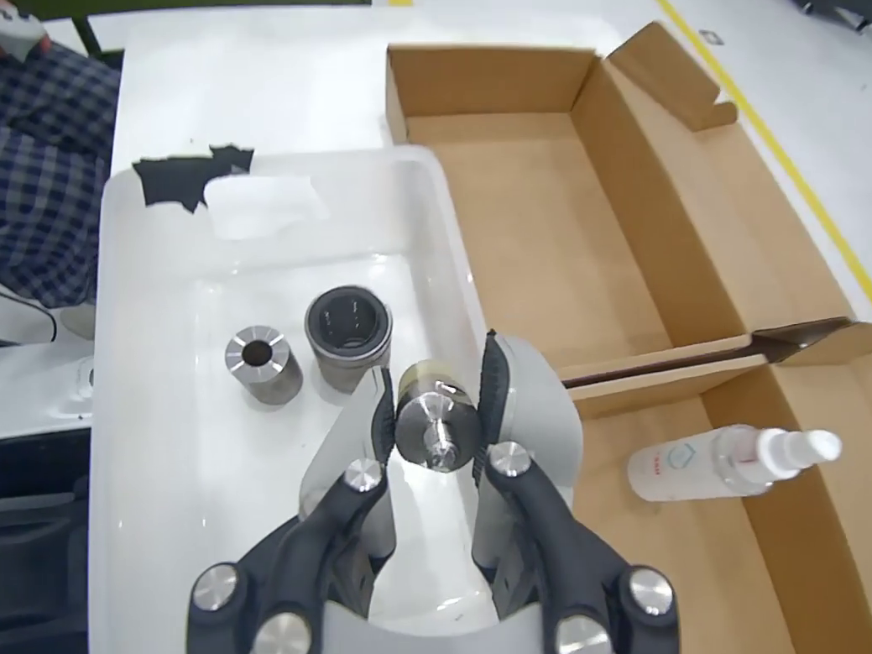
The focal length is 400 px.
Q1. From this vantage point, how far off is the white spray bottle (cm)?
A1. 21.4

Q2. From this vantage point, how far off is the small steel bushing (cm)?
A2. 25.7

Q3. From this vantage point, how far off is the dark ringed sleeve (cm)?
A3. 26.9

Q4. Can I get the width of the white spray bottle (cm)?
A4. 4.0

